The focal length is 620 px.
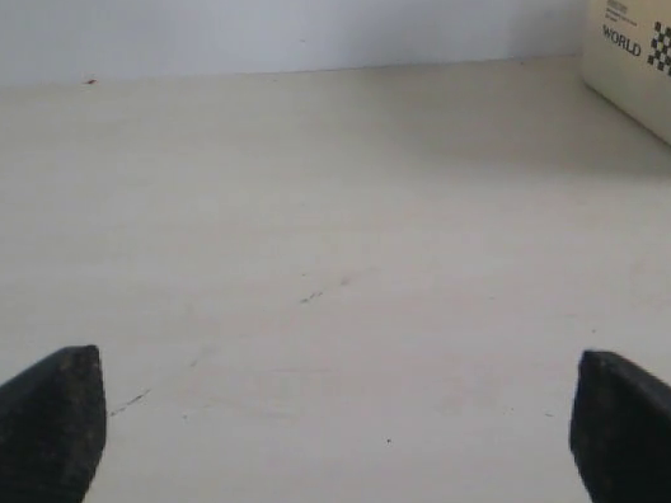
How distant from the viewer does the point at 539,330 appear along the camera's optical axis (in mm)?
353

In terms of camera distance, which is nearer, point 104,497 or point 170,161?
point 104,497

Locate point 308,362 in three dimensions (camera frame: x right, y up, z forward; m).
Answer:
(-0.015, -0.061, 0.346)

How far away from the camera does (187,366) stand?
0.35 meters

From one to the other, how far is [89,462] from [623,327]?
0.31 meters

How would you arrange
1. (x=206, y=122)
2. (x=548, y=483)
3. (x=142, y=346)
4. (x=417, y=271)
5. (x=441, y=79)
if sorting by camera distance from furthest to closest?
1. (x=441, y=79)
2. (x=206, y=122)
3. (x=417, y=271)
4. (x=142, y=346)
5. (x=548, y=483)

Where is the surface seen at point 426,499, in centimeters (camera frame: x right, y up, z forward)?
(4.0, -10.9, 28.2)

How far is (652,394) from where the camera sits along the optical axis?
9.9 cm

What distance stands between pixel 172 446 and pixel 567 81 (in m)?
0.49

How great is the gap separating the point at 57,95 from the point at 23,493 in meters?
0.63

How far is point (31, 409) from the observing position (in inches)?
3.70

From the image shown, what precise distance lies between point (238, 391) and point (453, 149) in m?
0.28

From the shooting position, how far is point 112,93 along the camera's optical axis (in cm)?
64.4

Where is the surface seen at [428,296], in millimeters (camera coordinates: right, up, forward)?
(57, -27, 381)

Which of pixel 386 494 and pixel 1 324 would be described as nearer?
pixel 386 494

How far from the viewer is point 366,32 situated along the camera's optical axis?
638 mm

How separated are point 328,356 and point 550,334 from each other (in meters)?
0.12

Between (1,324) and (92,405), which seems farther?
(1,324)

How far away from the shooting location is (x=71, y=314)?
0.39 metres

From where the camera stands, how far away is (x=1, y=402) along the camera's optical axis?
93 millimetres

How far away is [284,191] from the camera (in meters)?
0.48

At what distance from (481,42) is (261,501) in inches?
20.60

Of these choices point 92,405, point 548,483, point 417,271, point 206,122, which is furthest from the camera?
point 206,122
